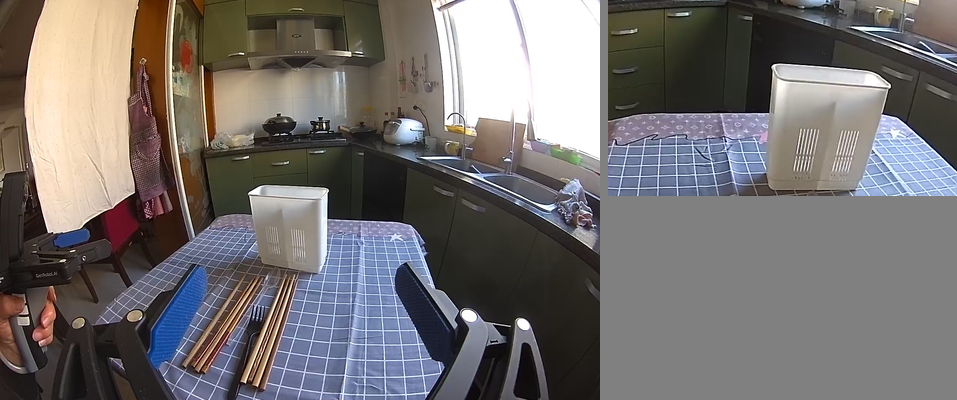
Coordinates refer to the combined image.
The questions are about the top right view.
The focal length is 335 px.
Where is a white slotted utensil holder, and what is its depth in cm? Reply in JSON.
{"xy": [824, 128], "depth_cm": 39.7}
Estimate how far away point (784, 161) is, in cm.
41.9
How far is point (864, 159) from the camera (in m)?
0.42
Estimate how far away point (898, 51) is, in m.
1.00
